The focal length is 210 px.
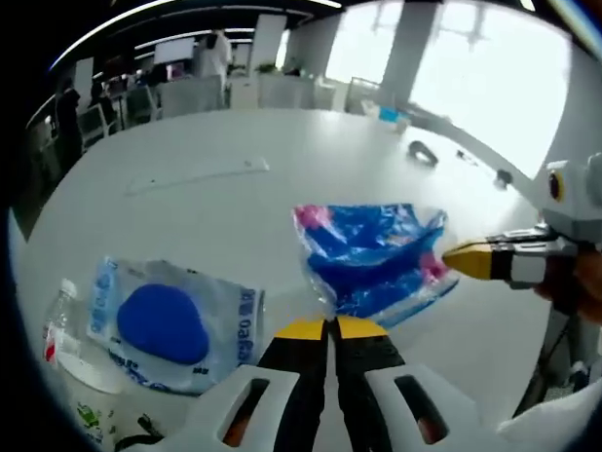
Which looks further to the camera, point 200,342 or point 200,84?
point 200,84

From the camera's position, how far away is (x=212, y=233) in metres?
0.253

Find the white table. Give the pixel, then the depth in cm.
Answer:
(188, 223), 25.9 cm

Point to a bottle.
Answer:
[59,325]

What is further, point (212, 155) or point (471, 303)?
point (212, 155)

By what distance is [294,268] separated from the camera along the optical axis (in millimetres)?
230

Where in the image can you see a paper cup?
(91,410)

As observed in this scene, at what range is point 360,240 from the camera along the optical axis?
15.1 centimetres

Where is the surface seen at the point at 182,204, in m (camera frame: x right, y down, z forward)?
(-0.187, -0.034, 0.286)

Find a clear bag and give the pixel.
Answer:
(164, 322)

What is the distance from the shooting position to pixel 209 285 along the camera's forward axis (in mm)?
186

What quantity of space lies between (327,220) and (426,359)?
0.180 meters

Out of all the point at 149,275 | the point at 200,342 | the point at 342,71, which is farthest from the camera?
the point at 342,71

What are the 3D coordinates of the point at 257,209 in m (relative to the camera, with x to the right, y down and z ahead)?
(-0.063, -0.023, 0.296)

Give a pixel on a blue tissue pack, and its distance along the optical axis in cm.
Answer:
[368,252], 14.1 cm

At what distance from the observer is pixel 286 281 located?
8.55 inches

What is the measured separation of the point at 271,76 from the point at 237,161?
1.132 metres

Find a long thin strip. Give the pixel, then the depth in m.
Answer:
[198, 172], 0.354 m

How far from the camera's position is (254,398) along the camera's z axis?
51 millimetres

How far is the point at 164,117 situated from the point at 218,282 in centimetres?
138.6

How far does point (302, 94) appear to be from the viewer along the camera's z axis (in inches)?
50.63

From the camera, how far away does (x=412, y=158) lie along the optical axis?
591 mm

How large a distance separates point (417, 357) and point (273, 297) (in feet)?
0.540
